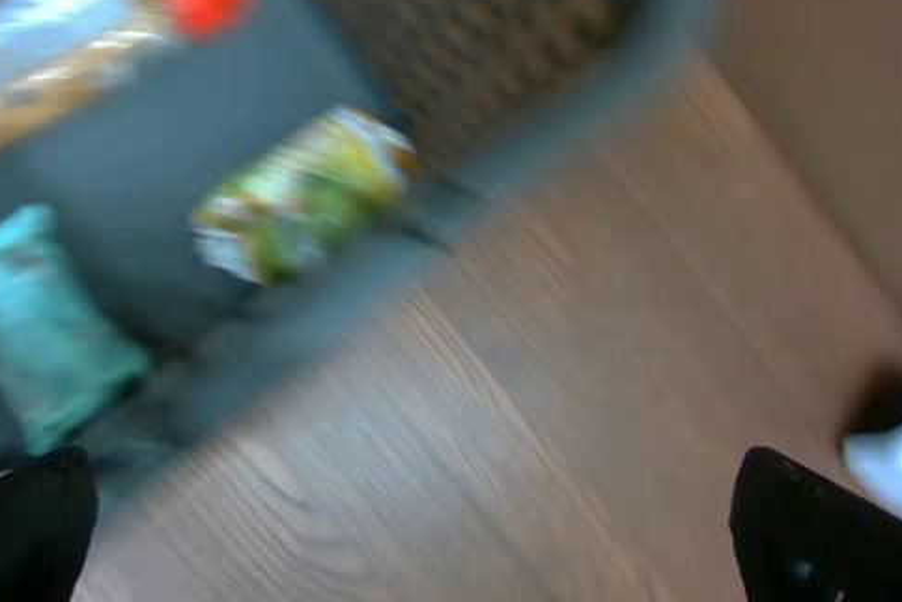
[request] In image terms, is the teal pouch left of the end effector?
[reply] Yes.
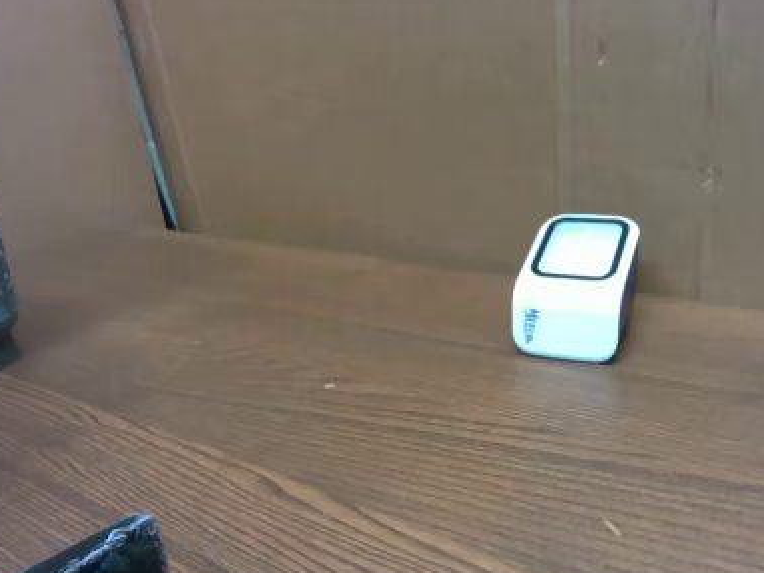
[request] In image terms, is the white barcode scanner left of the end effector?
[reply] No.
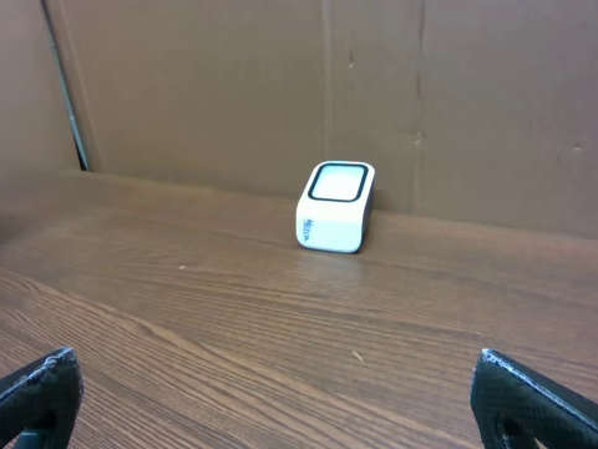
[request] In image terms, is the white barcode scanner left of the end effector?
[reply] No.
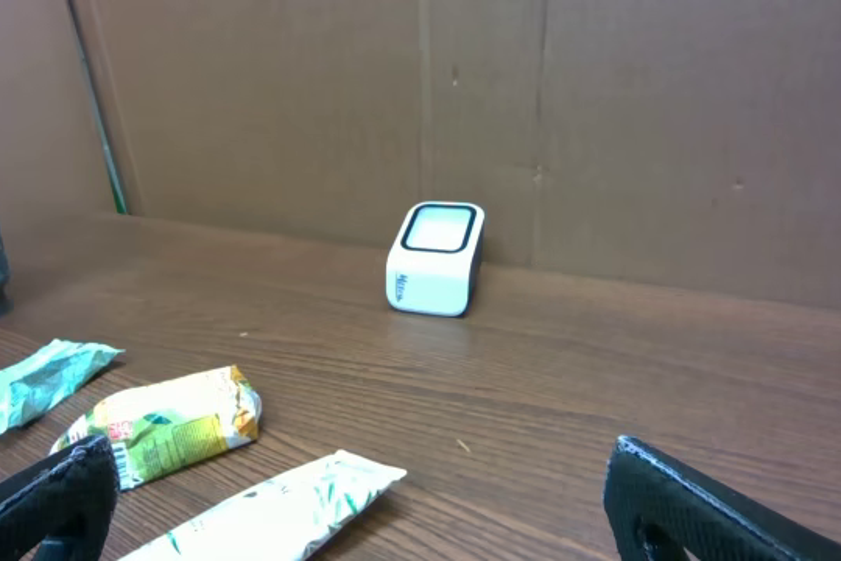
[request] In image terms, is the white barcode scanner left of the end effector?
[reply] No.
